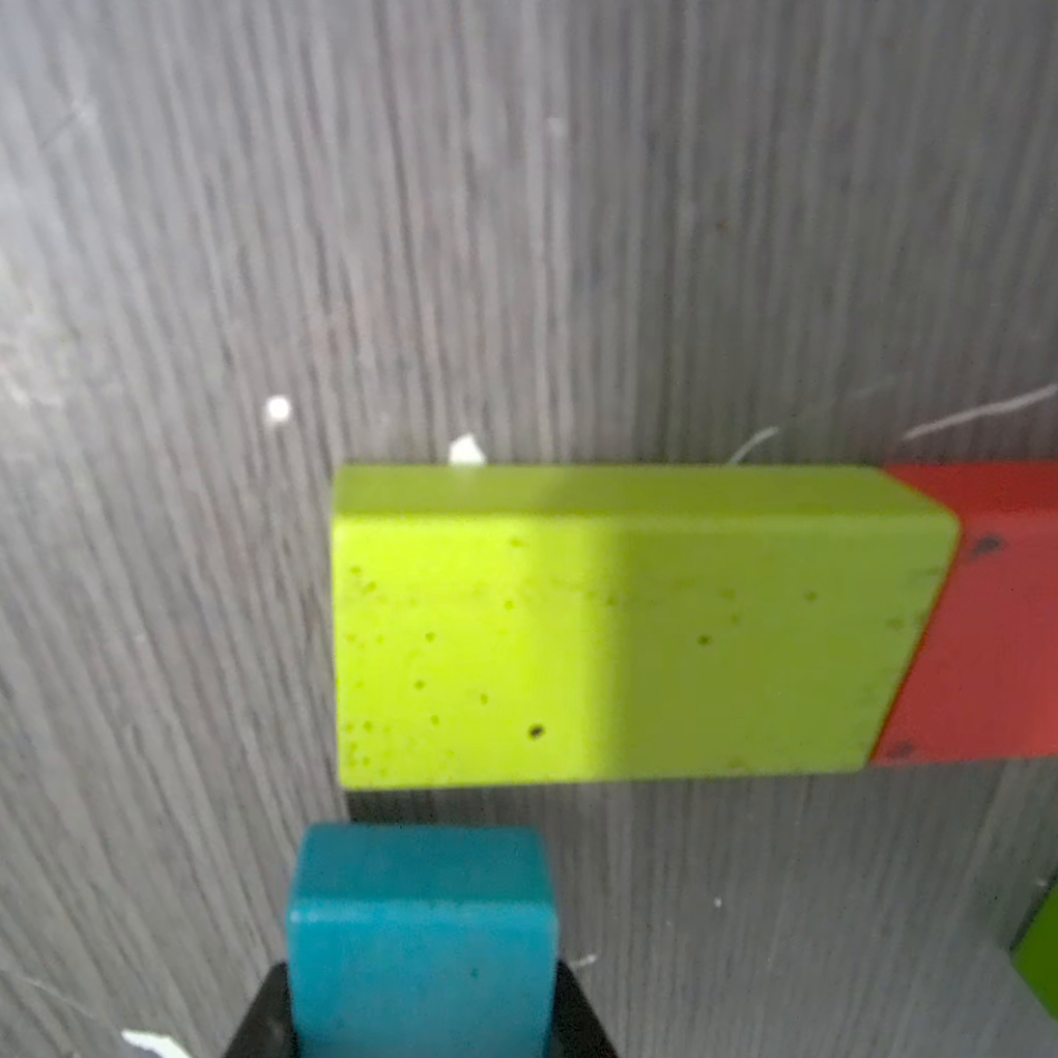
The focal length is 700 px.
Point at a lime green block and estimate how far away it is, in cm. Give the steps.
Position in the image: (584, 625)
Endpoints: (335, 627), (921, 627)
Size in the image = 921 − 335 = 586 px
Physical size ≈ 5.8 cm
Depth = focal length × physical size ÷ size in the image = 700 × 5.8 ÷ 586 = 6.9 cm
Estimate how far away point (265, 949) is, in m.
0.106
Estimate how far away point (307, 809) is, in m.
0.094
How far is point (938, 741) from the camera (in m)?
0.077
